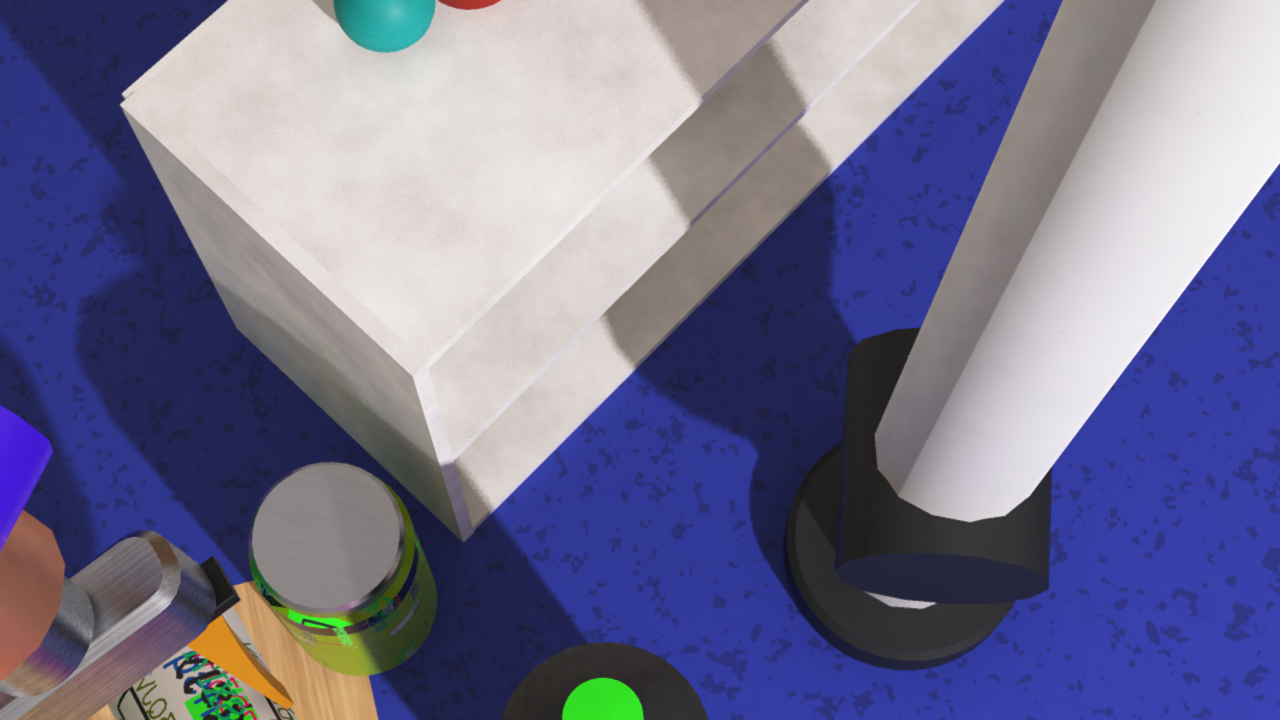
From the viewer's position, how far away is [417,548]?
0.984 m

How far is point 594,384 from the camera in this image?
3.686 ft

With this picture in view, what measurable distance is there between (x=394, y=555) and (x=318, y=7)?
0.250m

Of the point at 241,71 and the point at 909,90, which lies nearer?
the point at 241,71

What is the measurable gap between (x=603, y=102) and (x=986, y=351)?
0.791 feet

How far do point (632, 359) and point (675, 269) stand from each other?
0.058 meters

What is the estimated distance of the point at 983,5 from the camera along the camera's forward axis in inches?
47.27

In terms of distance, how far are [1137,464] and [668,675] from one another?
39.0cm

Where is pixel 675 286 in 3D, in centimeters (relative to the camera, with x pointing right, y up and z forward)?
(2.0, 4.1, 114.2)

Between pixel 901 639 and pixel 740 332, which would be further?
pixel 740 332

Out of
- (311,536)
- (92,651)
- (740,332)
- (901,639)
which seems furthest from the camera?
(740,332)

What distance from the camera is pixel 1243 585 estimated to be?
1098 mm

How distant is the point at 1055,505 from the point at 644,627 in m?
0.231

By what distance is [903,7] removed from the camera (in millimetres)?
1047

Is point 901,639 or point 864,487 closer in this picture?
point 864,487

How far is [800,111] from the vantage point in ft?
3.372

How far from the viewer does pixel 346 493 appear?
957mm

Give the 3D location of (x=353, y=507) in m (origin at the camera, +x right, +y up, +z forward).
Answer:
(-0.132, -0.068, 0.955)

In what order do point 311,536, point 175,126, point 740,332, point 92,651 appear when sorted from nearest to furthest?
point 92,651 → point 175,126 → point 311,536 → point 740,332

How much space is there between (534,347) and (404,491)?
0.166 m

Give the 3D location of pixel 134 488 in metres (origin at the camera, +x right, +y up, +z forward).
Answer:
(-0.272, -0.069, 1.111)

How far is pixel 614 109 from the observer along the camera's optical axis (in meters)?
0.878

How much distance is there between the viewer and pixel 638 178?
1.015 meters
